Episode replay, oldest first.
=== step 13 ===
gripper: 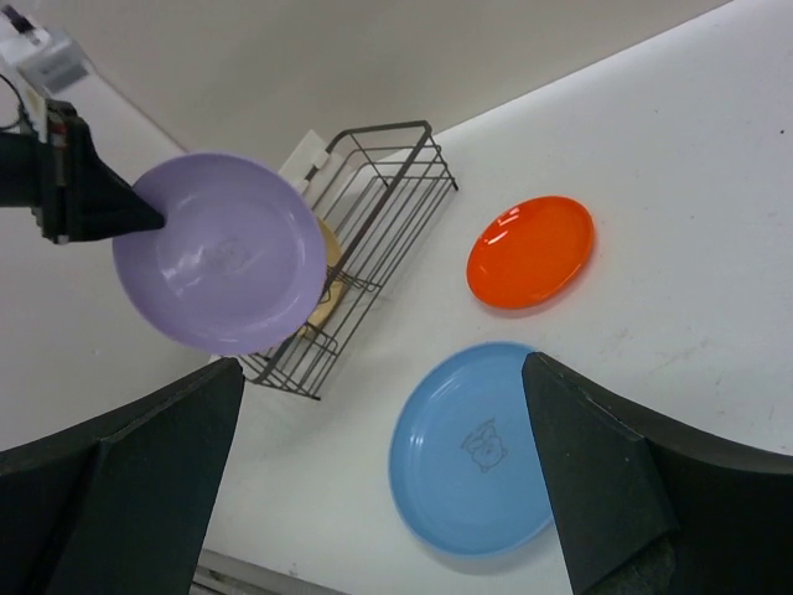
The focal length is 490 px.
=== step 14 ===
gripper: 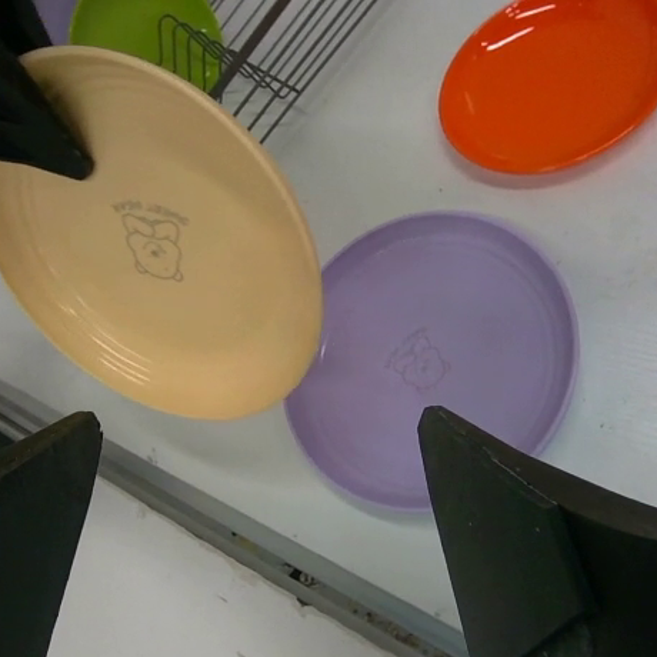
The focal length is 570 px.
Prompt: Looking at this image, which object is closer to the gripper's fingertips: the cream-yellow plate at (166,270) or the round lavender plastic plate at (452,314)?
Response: the cream-yellow plate

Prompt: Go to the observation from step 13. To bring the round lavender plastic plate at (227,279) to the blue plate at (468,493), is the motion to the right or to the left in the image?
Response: right

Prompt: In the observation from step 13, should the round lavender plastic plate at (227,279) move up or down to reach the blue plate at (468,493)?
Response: down

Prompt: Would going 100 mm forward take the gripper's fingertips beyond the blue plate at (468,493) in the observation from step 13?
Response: yep

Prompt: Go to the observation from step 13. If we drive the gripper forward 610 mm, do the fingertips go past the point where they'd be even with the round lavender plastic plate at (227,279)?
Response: yep

